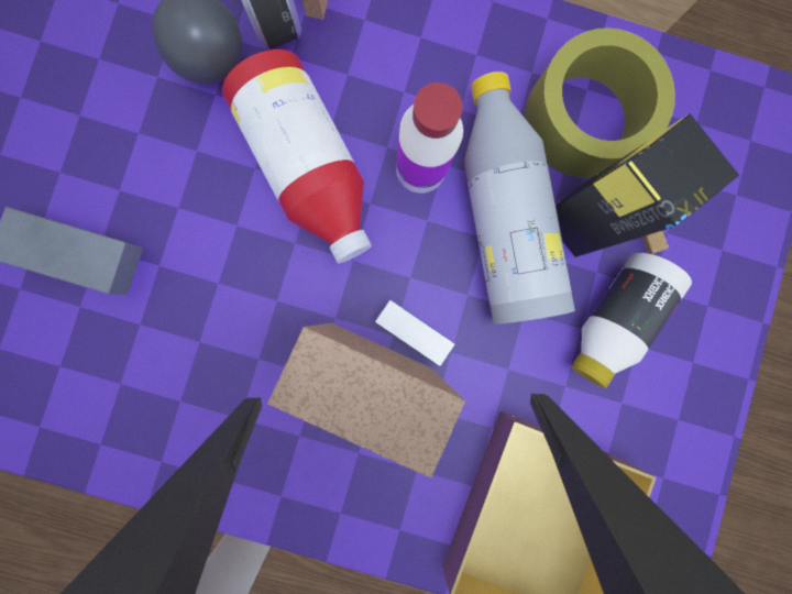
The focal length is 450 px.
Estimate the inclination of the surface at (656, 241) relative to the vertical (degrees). 88 degrees
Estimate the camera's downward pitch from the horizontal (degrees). 87 degrees
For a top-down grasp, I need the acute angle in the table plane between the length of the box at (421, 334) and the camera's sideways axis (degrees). 34 degrees
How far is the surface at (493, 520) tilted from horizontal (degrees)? 0 degrees
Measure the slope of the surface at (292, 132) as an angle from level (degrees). 1 degree
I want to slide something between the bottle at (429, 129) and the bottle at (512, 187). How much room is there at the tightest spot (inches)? 0.4 inches
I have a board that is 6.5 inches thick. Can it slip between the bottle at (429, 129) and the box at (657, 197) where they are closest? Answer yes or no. no
